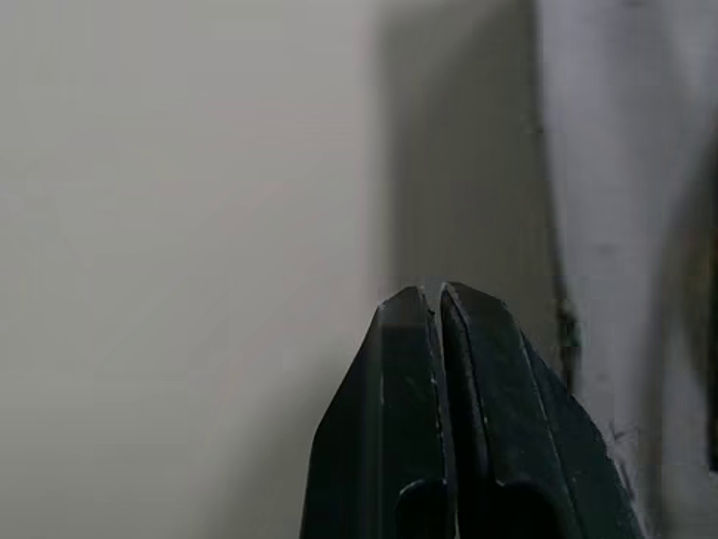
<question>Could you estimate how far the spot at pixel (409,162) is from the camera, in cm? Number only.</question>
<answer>13.4</answer>
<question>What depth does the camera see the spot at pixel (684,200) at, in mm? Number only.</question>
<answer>114</answer>
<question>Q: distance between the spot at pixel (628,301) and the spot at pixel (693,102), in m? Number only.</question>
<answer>0.050</answer>
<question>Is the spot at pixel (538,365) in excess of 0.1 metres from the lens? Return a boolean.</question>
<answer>false</answer>
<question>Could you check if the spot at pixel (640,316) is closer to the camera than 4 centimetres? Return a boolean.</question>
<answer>false</answer>
